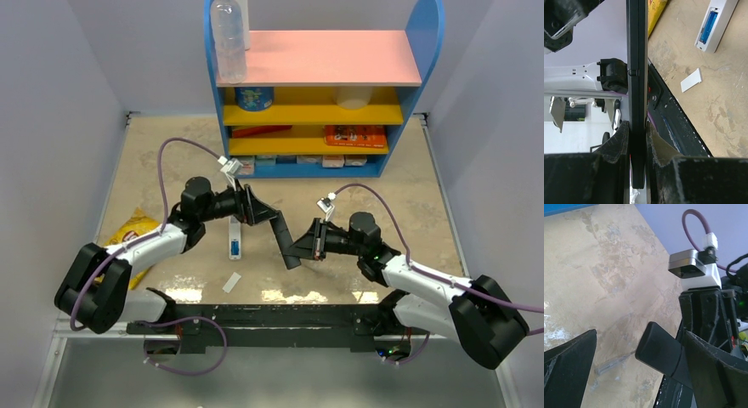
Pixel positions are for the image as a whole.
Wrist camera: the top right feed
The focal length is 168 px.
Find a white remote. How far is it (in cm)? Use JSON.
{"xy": [715, 24], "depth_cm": 24.0}
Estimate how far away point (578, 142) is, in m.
2.549
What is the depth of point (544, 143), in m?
2.432
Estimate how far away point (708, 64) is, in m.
0.281
